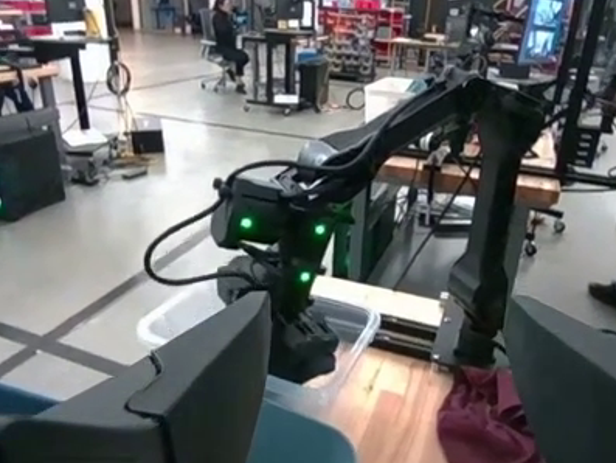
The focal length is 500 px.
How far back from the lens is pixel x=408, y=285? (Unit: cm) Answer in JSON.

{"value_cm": 291.0}

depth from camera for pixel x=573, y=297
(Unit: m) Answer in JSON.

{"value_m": 2.874}

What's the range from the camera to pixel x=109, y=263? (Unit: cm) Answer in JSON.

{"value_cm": 311.9}

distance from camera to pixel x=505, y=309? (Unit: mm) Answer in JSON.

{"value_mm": 757}

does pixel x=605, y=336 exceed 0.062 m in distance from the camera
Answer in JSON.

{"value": true}

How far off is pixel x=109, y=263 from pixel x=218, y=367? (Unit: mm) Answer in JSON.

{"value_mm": 3269}

